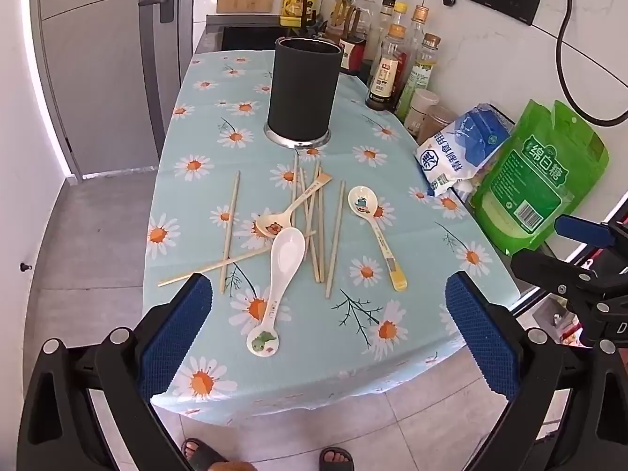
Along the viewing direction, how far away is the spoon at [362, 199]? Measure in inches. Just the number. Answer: 16.1
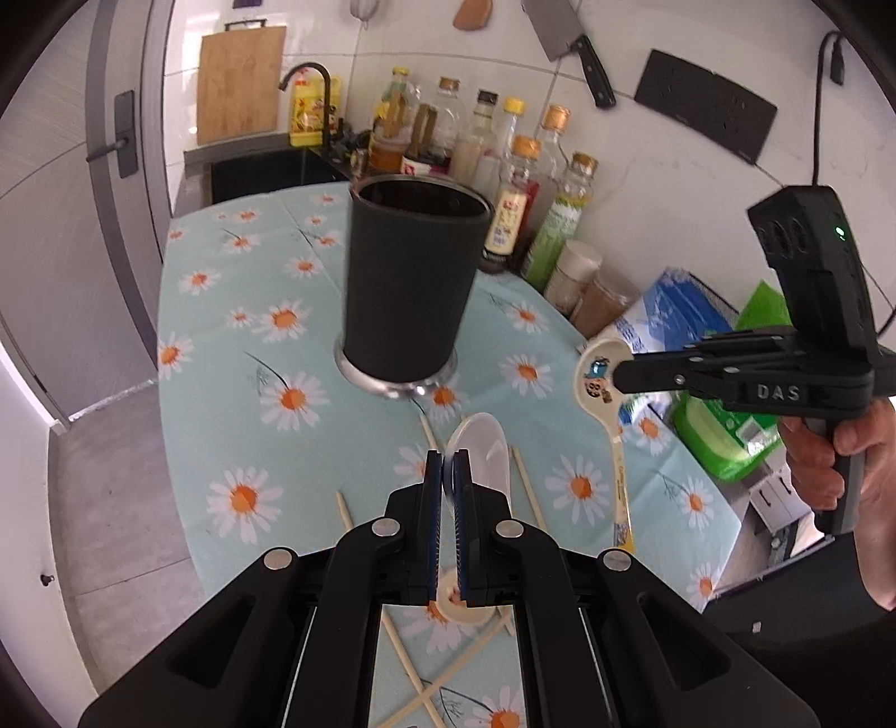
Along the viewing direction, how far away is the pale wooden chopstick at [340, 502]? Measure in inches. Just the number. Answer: 9.1
